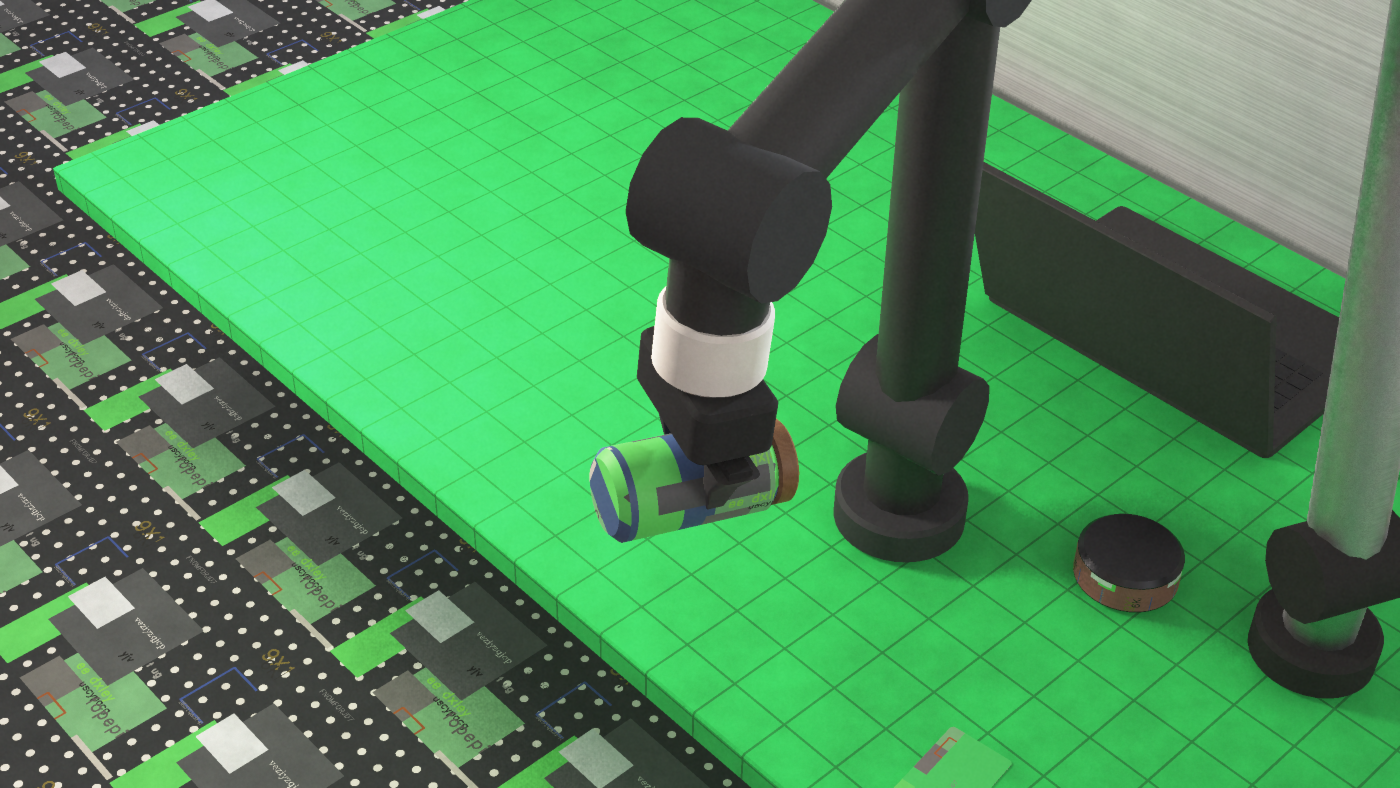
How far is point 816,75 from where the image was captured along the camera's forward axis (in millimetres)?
1148

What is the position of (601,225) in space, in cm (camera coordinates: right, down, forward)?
(-9.9, -16.9, 191.3)

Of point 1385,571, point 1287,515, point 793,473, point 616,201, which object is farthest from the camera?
point 616,201

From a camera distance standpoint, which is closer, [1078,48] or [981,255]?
[981,255]

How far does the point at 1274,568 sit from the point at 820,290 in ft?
1.835

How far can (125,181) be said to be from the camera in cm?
195.6

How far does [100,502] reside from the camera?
249.9 cm

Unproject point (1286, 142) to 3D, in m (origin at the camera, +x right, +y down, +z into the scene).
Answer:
(0.587, -0.252, 1.908)

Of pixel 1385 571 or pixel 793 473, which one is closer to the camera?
pixel 793 473

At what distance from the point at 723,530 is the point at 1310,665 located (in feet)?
1.553

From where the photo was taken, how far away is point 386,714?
223.6 cm

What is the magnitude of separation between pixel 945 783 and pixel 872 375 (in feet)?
1.043

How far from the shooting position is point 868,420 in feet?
4.908

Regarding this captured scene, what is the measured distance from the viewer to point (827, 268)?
1.865 meters

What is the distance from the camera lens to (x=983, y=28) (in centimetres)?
126.1

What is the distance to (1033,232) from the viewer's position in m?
1.673

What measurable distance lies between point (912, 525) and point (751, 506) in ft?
1.038
